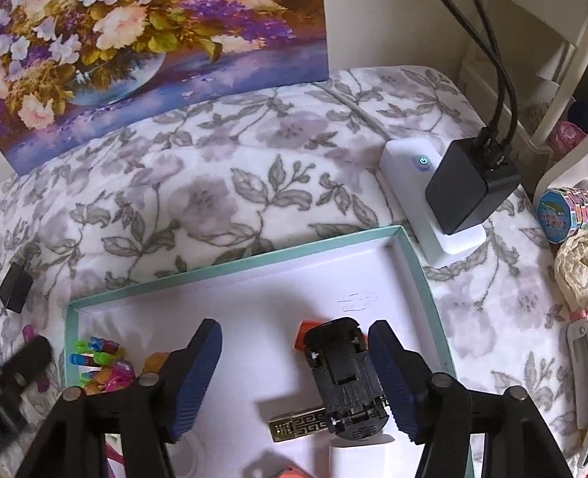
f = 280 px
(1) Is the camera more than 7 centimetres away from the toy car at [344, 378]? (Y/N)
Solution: Y.
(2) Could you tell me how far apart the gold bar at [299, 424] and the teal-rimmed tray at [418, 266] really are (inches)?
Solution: Approximately 5.1 inches.
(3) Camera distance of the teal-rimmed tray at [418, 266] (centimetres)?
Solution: It's about 18.1 centimetres away.
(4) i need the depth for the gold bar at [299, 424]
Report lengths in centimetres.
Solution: Approximately 14.7 centimetres.
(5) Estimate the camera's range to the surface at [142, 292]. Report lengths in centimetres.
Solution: It's roughly 19.9 centimetres from the lens.
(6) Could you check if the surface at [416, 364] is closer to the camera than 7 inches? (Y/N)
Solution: Y.
